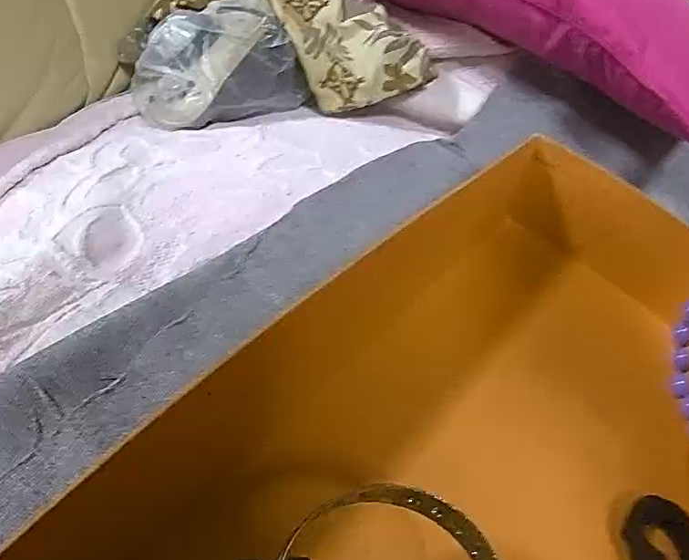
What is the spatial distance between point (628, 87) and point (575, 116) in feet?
0.311

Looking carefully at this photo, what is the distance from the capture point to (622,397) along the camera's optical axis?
237 mm

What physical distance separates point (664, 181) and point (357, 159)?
0.274 metres

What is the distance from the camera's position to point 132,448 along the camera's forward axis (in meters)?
0.124

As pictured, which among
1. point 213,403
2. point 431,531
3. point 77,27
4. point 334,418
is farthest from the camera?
point 77,27

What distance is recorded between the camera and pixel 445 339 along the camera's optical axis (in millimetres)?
243

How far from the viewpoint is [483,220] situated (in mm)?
289

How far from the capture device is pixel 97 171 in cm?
33.1

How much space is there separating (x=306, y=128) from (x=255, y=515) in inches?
12.68

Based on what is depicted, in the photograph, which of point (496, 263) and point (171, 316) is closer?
point (171, 316)

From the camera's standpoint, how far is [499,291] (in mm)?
276

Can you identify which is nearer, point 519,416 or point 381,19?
point 519,416

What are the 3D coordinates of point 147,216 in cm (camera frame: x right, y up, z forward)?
(-10.7, 3.9, 29.8)

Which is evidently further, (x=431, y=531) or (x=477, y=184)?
(x=477, y=184)

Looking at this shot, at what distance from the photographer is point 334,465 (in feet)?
0.612

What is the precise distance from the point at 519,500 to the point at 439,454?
0.035 m

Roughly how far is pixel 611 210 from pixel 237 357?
237 millimetres

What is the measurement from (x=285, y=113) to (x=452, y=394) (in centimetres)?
31.0

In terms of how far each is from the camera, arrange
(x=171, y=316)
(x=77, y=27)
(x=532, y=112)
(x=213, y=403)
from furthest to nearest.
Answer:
1. (x=532, y=112)
2. (x=77, y=27)
3. (x=171, y=316)
4. (x=213, y=403)

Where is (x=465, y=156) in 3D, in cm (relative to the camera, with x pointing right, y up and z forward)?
(8.6, 9.0, 38.8)

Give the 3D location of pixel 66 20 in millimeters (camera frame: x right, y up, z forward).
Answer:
(-206, 225, 381)

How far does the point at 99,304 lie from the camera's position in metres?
0.240

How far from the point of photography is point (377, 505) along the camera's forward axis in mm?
177
